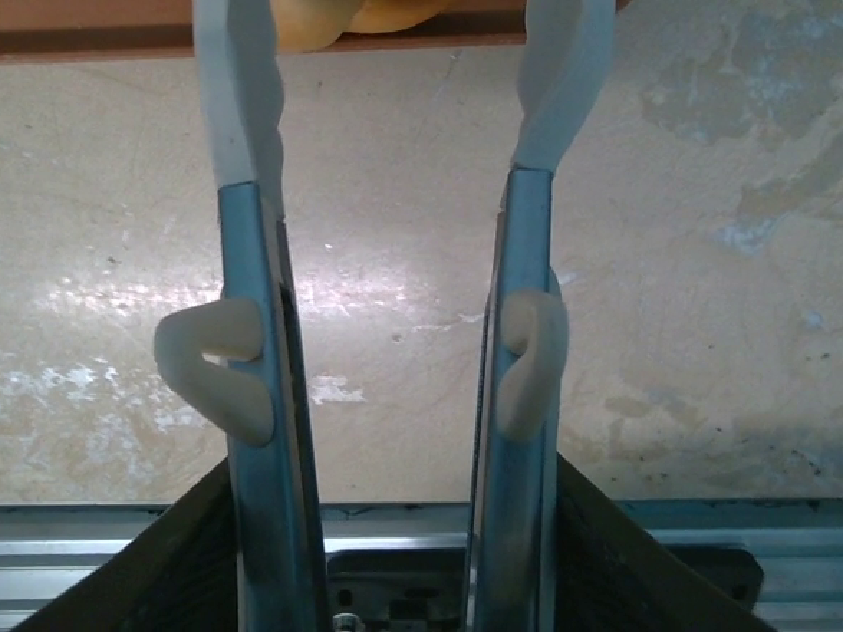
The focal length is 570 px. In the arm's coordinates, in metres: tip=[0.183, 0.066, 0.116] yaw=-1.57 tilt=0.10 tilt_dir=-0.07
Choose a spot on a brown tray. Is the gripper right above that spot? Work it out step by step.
Brown tray: pixel (52, 0)
Spot straight below the gripper: (390, 255)
Gap right in the image ≈ -0.100 m
Gap up in the image ≈ 0.083 m
Image right, in the arm's axes = (cos(yaw), sin(yaw)) = (cos(-1.57), sin(-1.57)) = (0.001, -1.000)
Image up, in the arm's axes = (-sin(yaw), cos(yaw)) = (1.000, 0.001)
Move = gap right × image right + gap up × image up = -0.100 × (0.001, -1.000) + 0.083 × (1.000, 0.001) = (0.083, 0.100) m
New position = tip + move = (0.183, 0.066) + (0.083, 0.100) = (0.266, 0.166) m
Distance to move = √(0.083² + 0.100²) = 0.130 m
Lined up (within 0.02 m)? 0.130 ≥ 0.02, so no
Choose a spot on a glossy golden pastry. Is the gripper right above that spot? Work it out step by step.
Glossy golden pastry: pixel (355, 0)
Spot straight below the gripper: (390, 255)
Gap right in the image ≈ -0.008 m
Gap up in the image ≈ 0.079 m
Image right, in the arm's axes = (cos(yaw), sin(yaw)) = (cos(-1.57), sin(-1.57)) = (0.001, -1.000)
Image up, in the arm's axes = (-sin(yaw), cos(yaw)) = (1.000, 0.001)
Move = gap right × image right + gap up × image up = -0.008 × (0.001, -1.000) + 0.079 × (1.000, 0.001) = (0.079, 0.008) m
New position = tip + move = (0.183, 0.066) + (0.079, 0.008) = (0.262, 0.074) m
Distance to move = √(0.079² + 0.008²) = 0.079 m
Lined up (within 0.02 m)? 0.079 ≥ 0.02, so no
